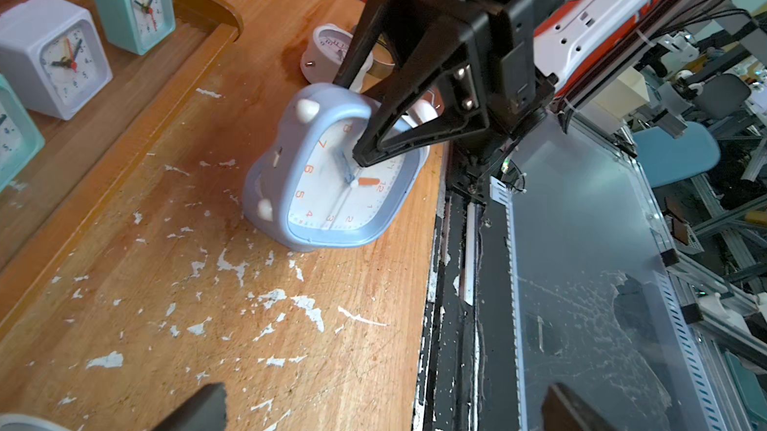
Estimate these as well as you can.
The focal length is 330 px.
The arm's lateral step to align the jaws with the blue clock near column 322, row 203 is 0.042 meters to the left.
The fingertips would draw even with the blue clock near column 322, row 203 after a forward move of 0.152 meters.
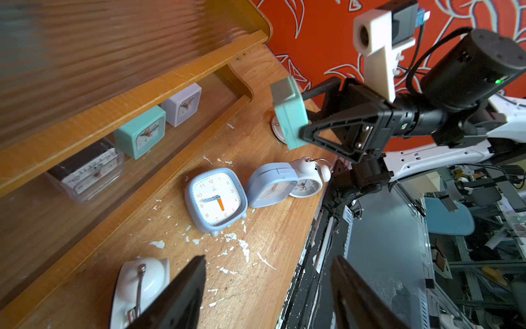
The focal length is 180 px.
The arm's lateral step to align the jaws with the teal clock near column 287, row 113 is 0.024 meters to the right.
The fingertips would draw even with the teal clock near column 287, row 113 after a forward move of 0.141 meters.
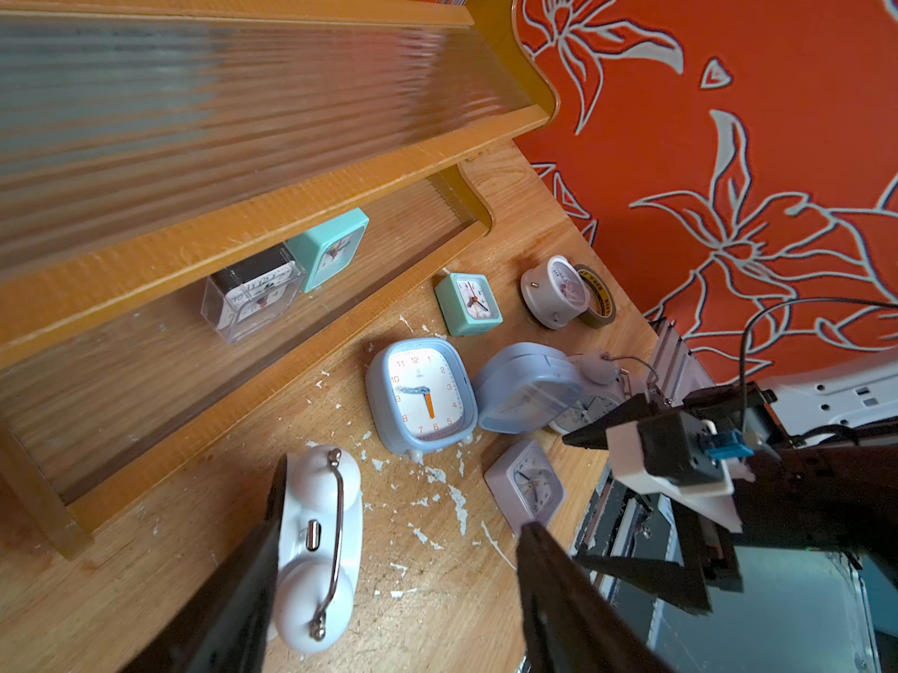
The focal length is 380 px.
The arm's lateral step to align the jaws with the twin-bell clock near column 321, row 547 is 0.035 meters to the left.
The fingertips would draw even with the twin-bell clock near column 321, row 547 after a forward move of 0.057 meters.
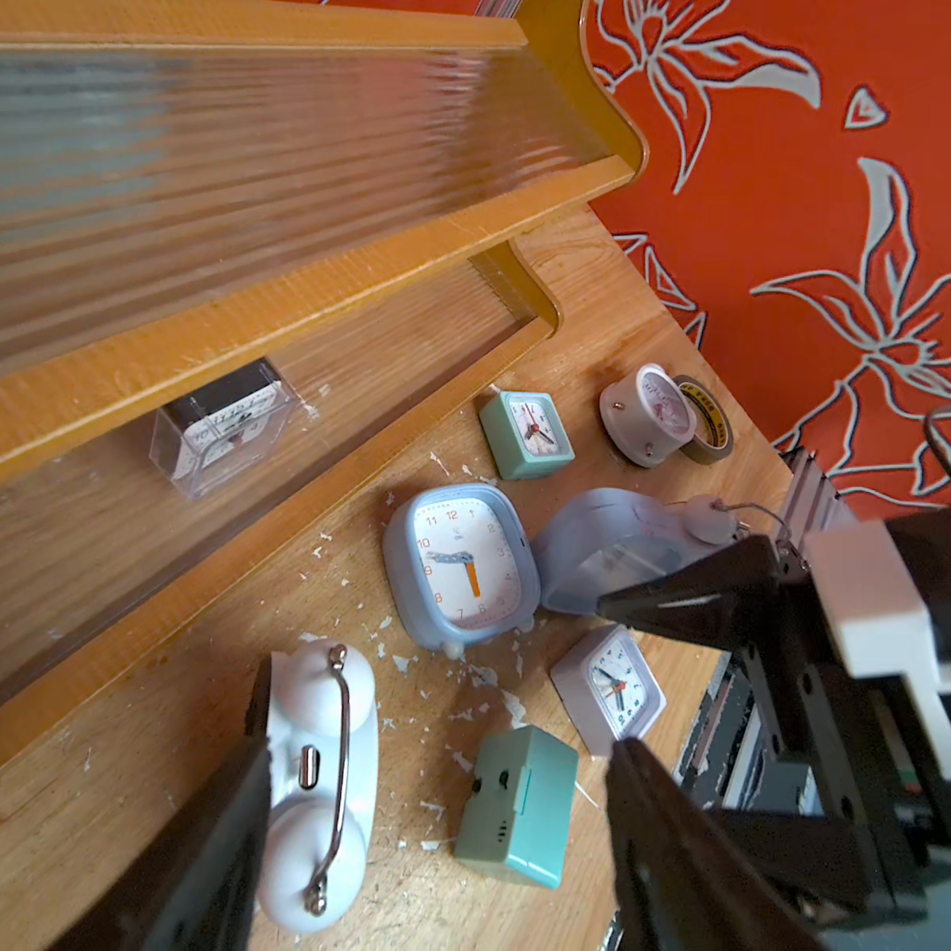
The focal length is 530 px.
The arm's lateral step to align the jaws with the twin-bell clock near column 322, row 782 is 0.039 meters to the left.
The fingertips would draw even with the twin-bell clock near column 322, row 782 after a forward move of 0.058 meters.
